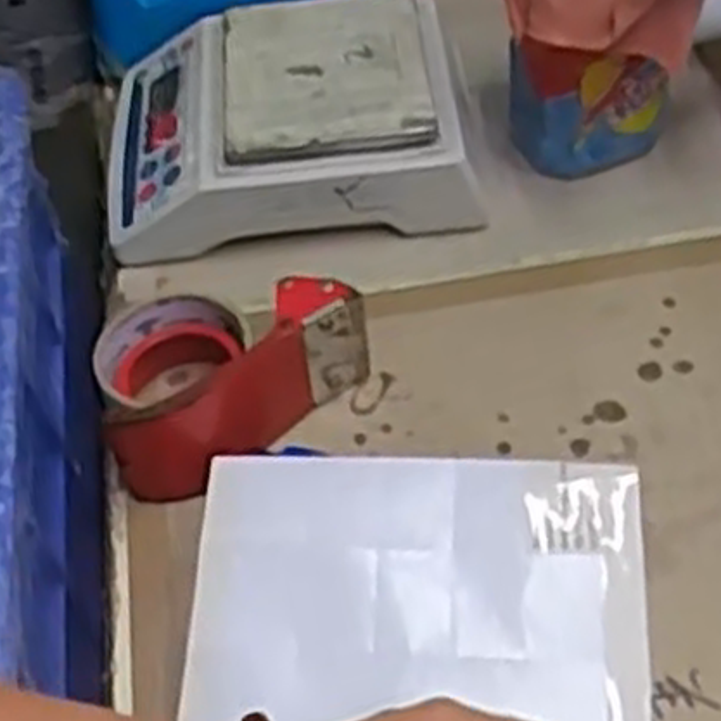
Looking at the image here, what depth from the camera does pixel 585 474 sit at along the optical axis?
62.7 cm

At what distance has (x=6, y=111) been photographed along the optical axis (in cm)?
73.9

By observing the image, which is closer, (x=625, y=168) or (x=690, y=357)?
(x=690, y=357)

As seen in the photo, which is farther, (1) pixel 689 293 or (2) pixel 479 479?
(1) pixel 689 293

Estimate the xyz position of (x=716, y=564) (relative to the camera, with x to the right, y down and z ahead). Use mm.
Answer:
(174, 99, 627)

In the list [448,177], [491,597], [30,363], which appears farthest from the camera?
[448,177]

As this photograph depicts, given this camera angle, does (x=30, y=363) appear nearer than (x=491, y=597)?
No

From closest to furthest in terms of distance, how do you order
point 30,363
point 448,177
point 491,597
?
point 491,597
point 30,363
point 448,177

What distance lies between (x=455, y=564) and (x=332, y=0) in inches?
15.82

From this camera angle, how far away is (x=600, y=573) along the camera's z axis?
1.979 ft

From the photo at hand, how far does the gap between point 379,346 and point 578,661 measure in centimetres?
22.0

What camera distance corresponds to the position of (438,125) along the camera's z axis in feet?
2.426

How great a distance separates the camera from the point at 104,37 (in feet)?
2.901

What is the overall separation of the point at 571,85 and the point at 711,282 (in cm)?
14.3

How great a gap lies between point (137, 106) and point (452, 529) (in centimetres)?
39.8

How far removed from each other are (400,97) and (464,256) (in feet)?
0.341

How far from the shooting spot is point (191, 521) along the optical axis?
0.663 metres

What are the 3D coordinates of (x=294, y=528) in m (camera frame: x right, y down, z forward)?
(-0.032, 0.081, 0.620)

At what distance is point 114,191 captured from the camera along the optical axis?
31.69 inches

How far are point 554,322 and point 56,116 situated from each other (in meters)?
1.527

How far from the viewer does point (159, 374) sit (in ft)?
2.345

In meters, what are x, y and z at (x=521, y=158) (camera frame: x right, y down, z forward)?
(0.105, -0.132, 0.820)

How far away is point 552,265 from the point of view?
762mm
